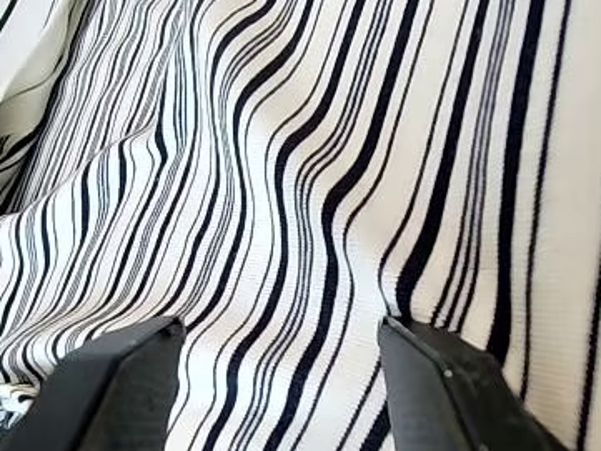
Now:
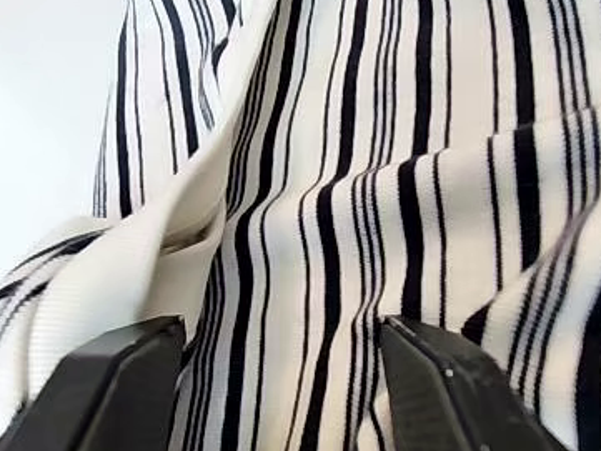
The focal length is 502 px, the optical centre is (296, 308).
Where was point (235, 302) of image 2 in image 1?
moved
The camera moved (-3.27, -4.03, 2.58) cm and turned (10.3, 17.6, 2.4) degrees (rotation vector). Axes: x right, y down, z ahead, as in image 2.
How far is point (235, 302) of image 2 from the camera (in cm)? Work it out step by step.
In image 1: it moved, so can't triangulate
Depth by eye ≈ 12.9 cm
